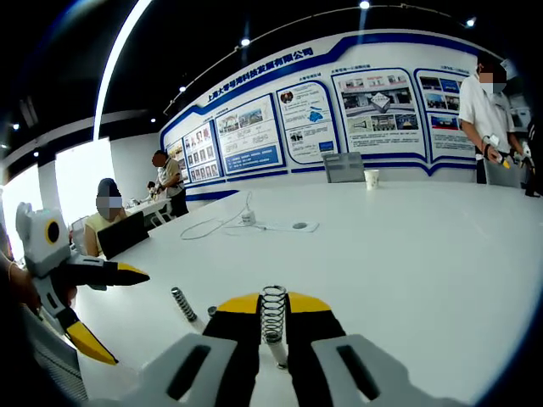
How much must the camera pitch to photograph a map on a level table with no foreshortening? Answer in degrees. 76
